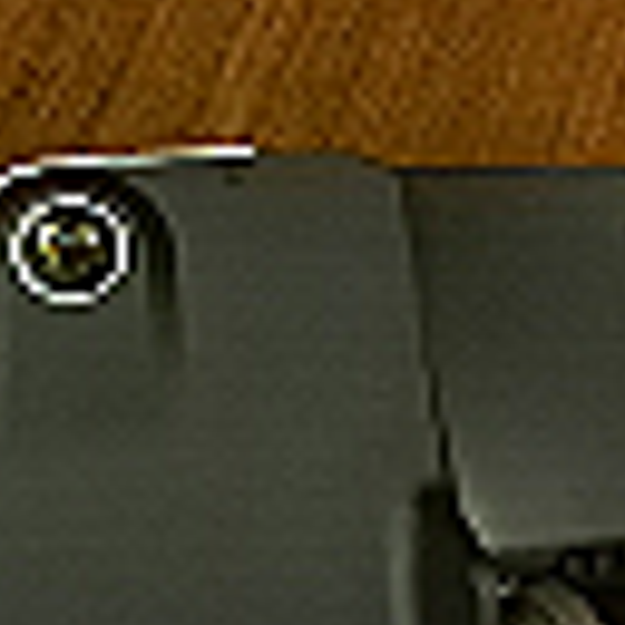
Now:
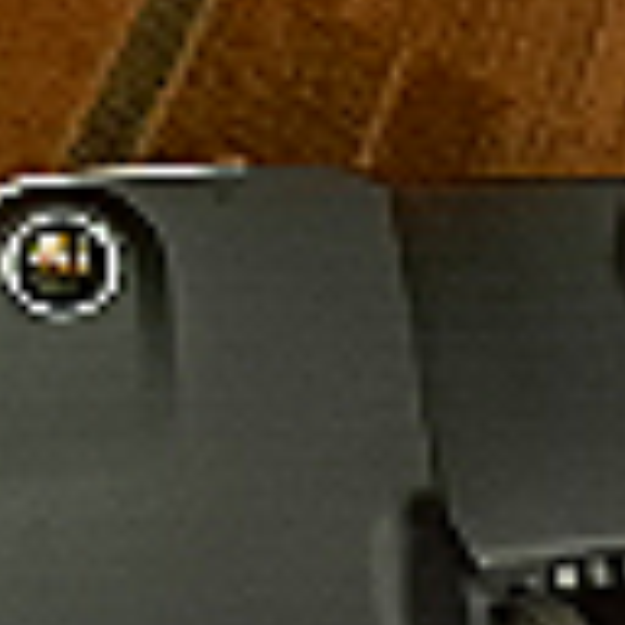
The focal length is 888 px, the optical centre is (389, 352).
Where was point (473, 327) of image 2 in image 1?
[482, 316]
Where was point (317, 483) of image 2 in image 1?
[327, 472]
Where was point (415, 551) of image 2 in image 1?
[423, 542]
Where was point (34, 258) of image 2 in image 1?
[43, 242]
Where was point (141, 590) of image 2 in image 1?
[151, 578]
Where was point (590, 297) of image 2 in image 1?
[600, 287]
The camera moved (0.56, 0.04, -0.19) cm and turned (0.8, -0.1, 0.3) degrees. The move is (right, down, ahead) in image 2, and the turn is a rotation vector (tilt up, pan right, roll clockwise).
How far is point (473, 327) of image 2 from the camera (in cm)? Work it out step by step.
Match in image 1: (482, 316)
Lens distortion: small
Corrected for the turn = (482, 316) rotated by (-0.8, 0.1, -0.3) degrees = (483, 328)
Shift in x = 483 - 473 = 10 px
Pixels from centre = 483 - 389 = 94 px
Depth = (focal length * move right - pixels from centre * move ahead) / shift = (888 * 0.56 - 94 * (-0.19)) / 10 = (497.28 - (-17.86)) / 10 = 515.14 / 10 = 51.5 cm
